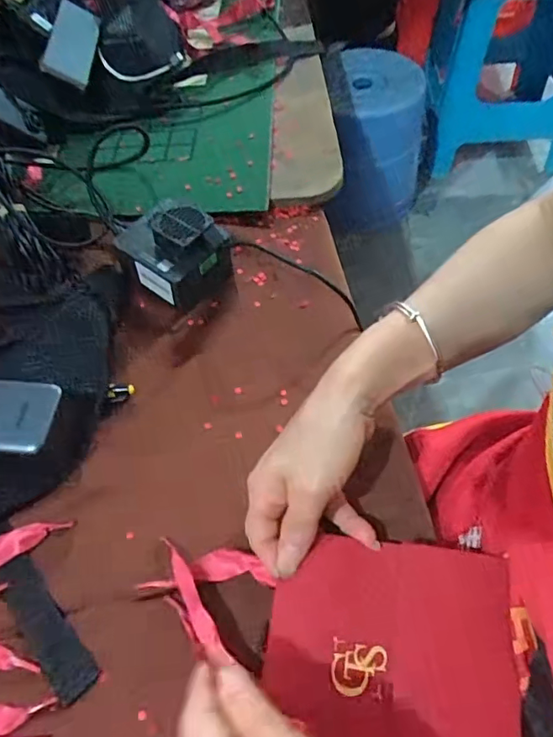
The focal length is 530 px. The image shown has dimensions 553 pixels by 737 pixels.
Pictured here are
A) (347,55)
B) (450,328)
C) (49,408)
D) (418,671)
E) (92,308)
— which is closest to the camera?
(418,671)

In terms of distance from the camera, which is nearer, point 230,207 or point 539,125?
point 230,207

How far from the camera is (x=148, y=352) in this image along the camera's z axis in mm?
445

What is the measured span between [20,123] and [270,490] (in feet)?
1.556

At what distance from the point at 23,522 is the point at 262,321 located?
0.239m

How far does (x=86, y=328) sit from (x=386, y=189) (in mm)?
892

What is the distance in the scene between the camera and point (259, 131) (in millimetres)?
575

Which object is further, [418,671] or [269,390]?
[269,390]

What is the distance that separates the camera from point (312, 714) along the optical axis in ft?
0.921

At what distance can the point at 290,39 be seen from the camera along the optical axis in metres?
0.697

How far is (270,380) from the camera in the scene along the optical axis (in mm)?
423

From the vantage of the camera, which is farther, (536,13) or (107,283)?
(536,13)

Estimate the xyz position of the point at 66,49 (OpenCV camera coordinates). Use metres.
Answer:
(-0.261, -0.398, 0.654)

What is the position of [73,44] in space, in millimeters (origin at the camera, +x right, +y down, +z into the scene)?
(-249, -398, 645)

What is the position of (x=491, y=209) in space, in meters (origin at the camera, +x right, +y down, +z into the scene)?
(0.533, -0.395, 1.303)

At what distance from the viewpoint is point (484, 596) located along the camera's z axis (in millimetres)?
302

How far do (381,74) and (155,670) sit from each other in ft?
3.739

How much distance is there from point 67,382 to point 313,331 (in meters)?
0.203

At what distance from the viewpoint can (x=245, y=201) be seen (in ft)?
1.709

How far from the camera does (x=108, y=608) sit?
33.3 centimetres

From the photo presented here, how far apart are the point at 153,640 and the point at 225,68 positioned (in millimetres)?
632

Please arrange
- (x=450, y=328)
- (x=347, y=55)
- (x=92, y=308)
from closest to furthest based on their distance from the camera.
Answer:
1. (x=450, y=328)
2. (x=92, y=308)
3. (x=347, y=55)

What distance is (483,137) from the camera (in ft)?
4.287
